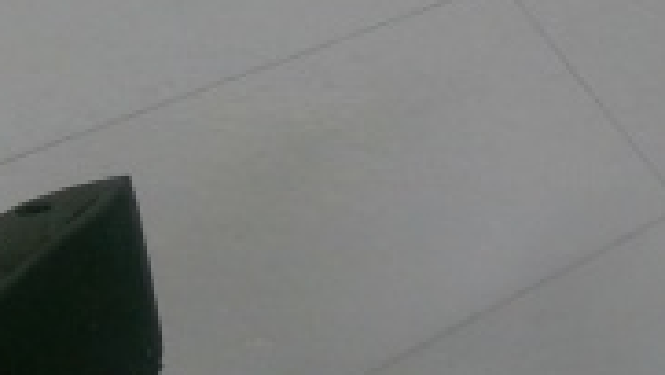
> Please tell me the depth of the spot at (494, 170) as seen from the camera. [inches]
8.3 inches from the camera.
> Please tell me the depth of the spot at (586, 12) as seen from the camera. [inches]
9.5 inches from the camera.
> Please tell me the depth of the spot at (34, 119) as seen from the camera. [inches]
8.9 inches from the camera.
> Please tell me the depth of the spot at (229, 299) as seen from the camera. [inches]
7.7 inches from the camera.
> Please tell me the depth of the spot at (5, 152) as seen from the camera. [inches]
8.7 inches from the camera.
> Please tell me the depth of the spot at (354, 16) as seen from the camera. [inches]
9.6 inches from the camera.
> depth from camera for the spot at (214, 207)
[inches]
Somewhere near 8.2 inches.
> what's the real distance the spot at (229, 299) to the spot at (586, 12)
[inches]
It comes to 5.4 inches.
